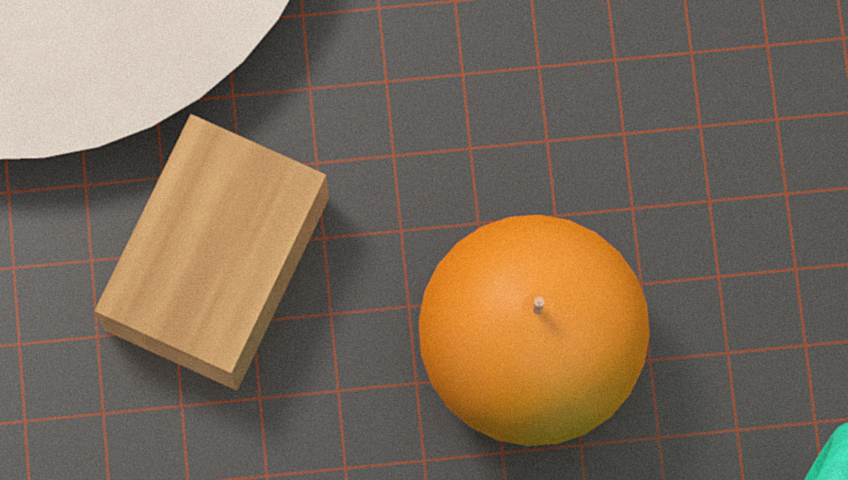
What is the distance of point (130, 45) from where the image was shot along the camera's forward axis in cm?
84.6

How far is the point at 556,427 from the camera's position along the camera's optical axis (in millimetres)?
795

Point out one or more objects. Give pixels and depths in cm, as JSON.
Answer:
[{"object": "block", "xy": [213, 252], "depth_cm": 81.6}]

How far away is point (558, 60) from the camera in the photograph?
0.856 metres

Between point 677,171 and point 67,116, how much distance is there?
16.6 centimetres

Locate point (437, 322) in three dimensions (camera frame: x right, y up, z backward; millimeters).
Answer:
(3, -21, -796)

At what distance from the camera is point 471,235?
2.648 ft

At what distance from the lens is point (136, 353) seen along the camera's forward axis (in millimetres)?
838

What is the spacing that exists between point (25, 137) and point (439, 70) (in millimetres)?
115

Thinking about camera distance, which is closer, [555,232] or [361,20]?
[555,232]

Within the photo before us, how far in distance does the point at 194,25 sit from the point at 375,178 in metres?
0.064

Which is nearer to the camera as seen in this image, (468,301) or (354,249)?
(468,301)

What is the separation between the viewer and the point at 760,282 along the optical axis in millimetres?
842

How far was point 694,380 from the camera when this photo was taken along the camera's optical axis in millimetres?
837

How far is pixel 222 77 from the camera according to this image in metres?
0.833

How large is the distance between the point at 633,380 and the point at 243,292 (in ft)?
0.342

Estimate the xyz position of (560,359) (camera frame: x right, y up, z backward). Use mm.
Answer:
(34, -30, -784)
